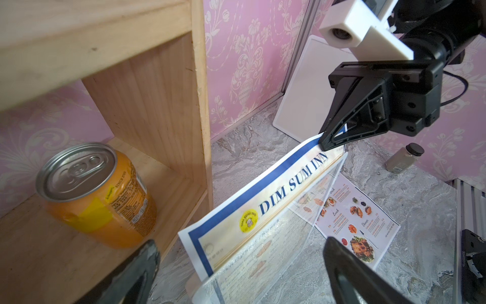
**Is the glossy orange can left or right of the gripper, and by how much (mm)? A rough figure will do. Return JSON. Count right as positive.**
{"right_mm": -109}

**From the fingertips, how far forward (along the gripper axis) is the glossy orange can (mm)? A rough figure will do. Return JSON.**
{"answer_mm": 42}

